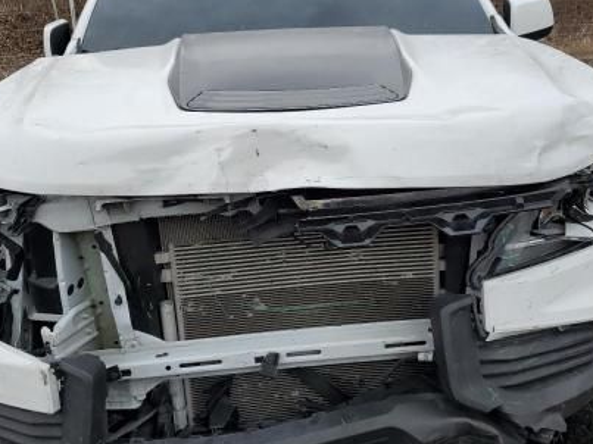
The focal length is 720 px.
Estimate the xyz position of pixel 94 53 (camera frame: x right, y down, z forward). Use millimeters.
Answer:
(-763, -638, 2748)

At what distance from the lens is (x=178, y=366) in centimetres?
186

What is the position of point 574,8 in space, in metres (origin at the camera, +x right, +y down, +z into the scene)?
(4.83, -3.72, 12.49)

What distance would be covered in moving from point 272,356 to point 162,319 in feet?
1.07

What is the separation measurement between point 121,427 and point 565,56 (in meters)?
1.88

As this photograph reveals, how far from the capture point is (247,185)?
5.44 feet

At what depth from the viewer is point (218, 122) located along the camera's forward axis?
1.73 metres

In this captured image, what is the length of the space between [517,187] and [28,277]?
1310 mm

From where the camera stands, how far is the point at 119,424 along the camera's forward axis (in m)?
1.93

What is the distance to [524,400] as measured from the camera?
1.74 metres

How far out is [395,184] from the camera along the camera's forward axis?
1664 mm

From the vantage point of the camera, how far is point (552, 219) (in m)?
1.88

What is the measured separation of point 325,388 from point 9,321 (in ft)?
3.07

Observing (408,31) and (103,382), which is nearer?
(103,382)

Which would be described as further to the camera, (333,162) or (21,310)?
(21,310)

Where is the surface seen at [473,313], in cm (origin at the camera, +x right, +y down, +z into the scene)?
(43, 23, 177)

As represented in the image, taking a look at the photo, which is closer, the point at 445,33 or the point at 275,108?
the point at 275,108

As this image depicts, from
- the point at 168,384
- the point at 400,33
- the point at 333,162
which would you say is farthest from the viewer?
the point at 400,33

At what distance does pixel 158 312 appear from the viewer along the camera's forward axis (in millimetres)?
1943

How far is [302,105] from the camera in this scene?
1.83 m

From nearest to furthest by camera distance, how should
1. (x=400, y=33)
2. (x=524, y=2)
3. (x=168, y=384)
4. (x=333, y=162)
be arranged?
(x=333, y=162), (x=168, y=384), (x=400, y=33), (x=524, y=2)

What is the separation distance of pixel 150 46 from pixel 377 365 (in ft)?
5.14

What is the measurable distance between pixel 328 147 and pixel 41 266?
0.86 meters
